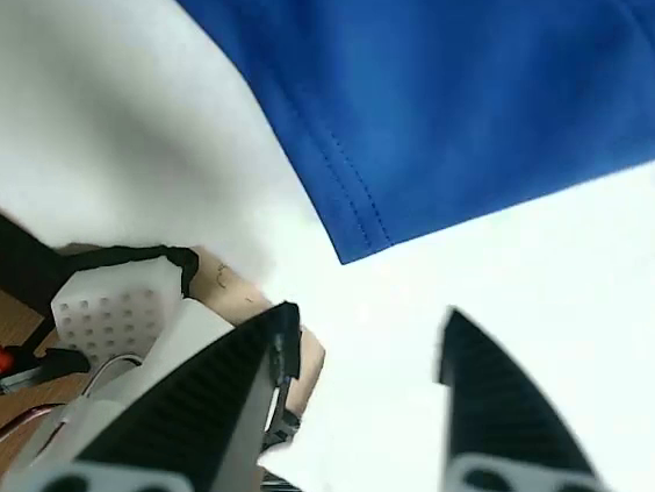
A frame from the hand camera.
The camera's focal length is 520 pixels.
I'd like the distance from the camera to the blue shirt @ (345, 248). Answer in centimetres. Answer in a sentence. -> The distance from the camera to the blue shirt @ (345, 248) is 17.8 cm.
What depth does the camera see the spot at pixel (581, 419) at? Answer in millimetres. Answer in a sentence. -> Along the camera's viewing axis, the spot at pixel (581, 419) is 210 mm out.
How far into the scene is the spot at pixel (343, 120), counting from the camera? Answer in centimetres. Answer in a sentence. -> The camera sees the spot at pixel (343, 120) at a depth of 15.2 cm.
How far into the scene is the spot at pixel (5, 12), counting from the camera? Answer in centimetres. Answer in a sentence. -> From the viewpoint of this photo, the spot at pixel (5, 12) is 15.9 cm away.
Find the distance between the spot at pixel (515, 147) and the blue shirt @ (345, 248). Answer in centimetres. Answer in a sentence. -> The direct distance between the spot at pixel (515, 147) and the blue shirt @ (345, 248) works out to 6.3 cm.
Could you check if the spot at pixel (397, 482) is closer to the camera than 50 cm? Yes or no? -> Yes.
